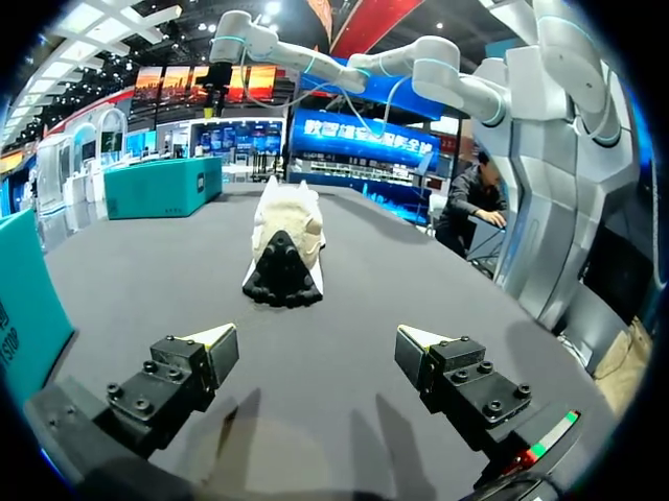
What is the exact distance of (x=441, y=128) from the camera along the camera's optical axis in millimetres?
4143

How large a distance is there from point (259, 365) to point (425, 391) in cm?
13.4

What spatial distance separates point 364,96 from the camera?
6.567ft

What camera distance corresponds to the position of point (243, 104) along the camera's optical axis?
458.5 centimetres

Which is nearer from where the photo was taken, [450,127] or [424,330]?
[424,330]

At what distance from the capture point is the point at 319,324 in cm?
21.1

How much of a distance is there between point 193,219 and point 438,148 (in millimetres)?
2921

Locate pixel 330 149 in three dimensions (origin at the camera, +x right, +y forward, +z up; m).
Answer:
(0.031, 2.327, 1.134)

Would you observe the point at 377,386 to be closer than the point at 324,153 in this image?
Yes

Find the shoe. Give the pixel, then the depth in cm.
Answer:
(284, 244), 20.0 cm

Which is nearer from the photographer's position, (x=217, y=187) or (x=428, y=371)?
(x=428, y=371)

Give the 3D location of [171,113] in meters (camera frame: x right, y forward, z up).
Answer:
(-4.300, 4.060, 3.769)

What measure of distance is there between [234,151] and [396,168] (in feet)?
14.753

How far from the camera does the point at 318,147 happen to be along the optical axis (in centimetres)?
229.8

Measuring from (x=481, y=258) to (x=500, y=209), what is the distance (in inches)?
24.44

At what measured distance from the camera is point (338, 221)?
537 millimetres

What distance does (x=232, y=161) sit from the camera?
5.223 m

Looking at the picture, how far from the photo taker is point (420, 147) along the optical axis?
239.6 cm
